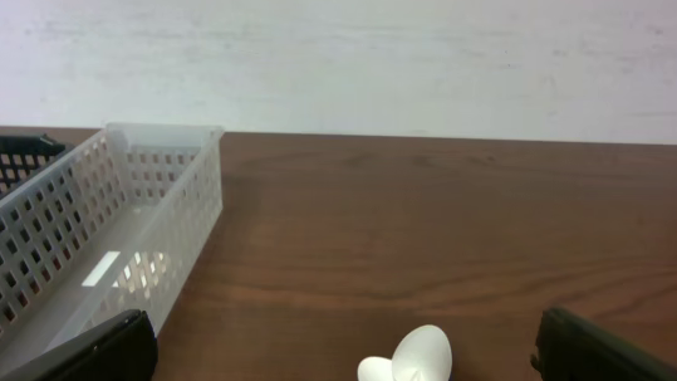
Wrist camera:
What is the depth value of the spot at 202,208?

37.7 cm

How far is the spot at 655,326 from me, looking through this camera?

30.6 cm

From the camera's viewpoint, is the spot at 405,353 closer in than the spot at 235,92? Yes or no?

Yes

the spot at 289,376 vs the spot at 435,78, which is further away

The spot at 435,78

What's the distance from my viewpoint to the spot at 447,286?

34.4 cm

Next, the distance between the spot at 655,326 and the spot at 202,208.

38.3 cm

